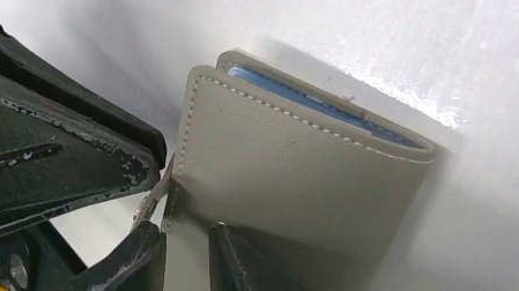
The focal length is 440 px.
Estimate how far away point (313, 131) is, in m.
0.116
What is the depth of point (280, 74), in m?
0.142
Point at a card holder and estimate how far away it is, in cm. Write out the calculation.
Pixel: (280, 159)
Opposite edges: (173, 178), (375, 272)
Apparent size = √((375 − 173)² + (272 − 178)²) = 223 px
Real size ≈ 6.8 cm
Depth = focal length × real size ÷ apparent size = 440 × 6.8 ÷ 223 = 13.4 cm
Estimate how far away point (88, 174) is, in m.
0.151
